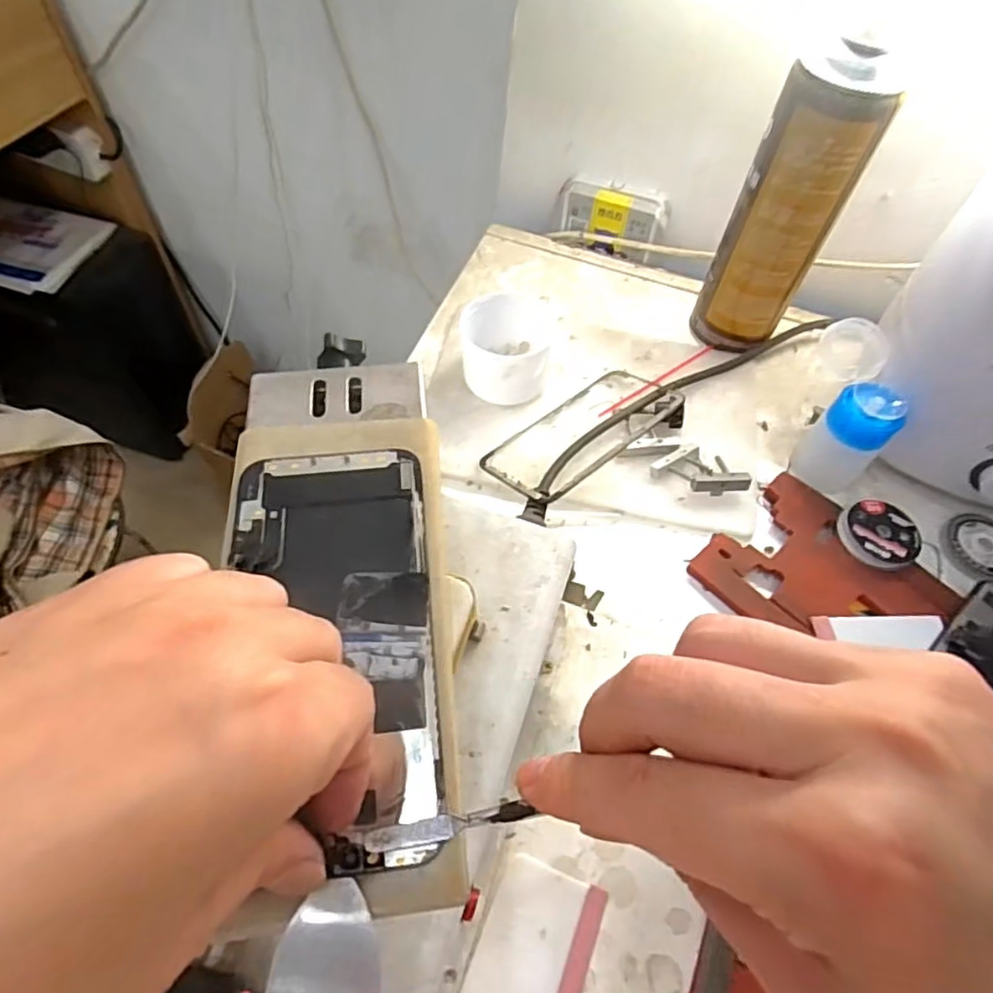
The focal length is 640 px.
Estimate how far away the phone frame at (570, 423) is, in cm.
43.9
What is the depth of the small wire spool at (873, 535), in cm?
41.1
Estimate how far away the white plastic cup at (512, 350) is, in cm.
45.9
